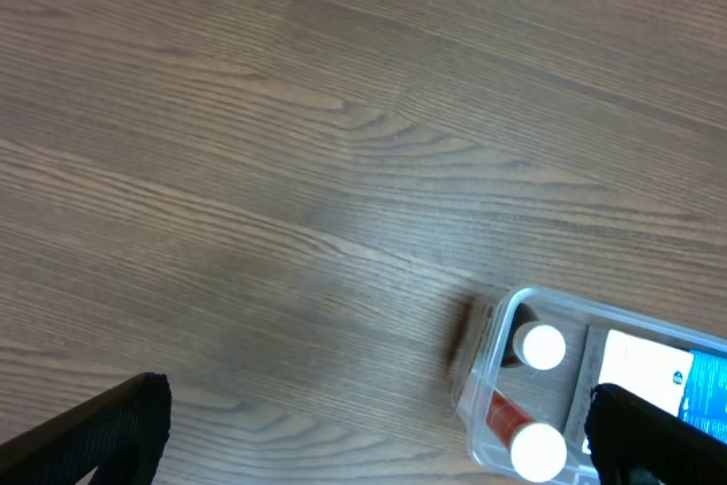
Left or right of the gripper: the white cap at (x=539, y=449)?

right

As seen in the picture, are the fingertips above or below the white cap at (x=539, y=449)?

above

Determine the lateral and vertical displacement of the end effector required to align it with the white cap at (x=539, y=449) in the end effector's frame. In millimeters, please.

right 98, down 155

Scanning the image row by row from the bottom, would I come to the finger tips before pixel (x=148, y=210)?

yes

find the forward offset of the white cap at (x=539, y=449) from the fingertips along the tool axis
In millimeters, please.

111

